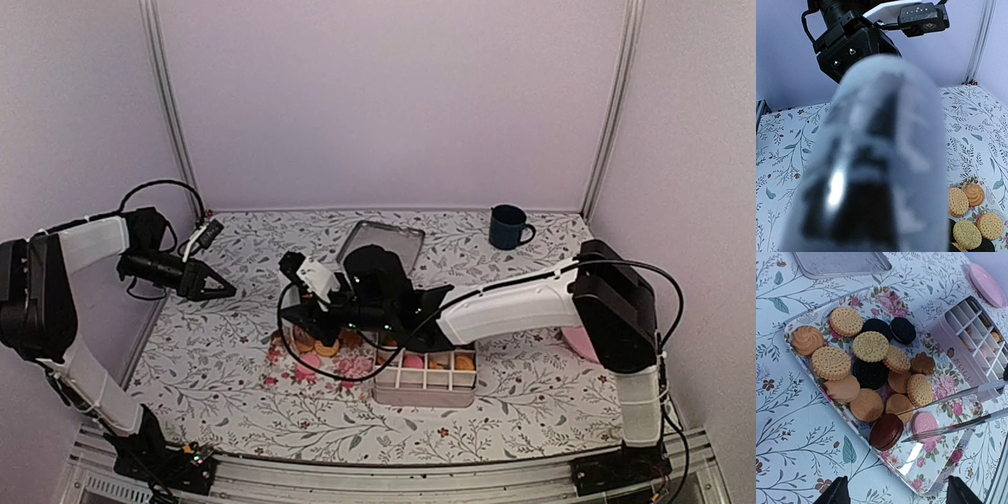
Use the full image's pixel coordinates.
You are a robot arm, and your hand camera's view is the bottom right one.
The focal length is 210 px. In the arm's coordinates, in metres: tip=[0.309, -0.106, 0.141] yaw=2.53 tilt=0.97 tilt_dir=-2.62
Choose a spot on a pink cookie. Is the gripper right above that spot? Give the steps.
Pink cookie: at (923, 422)
Spot straight below the gripper: (831, 472)
Gap right in the picture ≈ 0.124 m
Gap up in the picture ≈ 0.071 m
Picture right, in the arm's axes = (cos(yaw), sin(yaw)) = (cos(2.53), sin(2.53)) = (-0.819, 0.574)
Picture up, in the arm's axes = (-sin(yaw), cos(yaw)) = (-0.574, -0.819)
Move = gap right × picture right + gap up × picture up = 0.124 × (-0.819, 0.574) + 0.071 × (-0.574, -0.819) = (-0.142, 0.013) m
New position = tip + move = (0.309, -0.106) + (-0.142, 0.013) = (0.167, -0.093) m
Distance to move = √((-0.142)² + 0.013²) = 0.143 m
Lined up (within 0.02 m)? 0.143 ≥ 0.02, so no
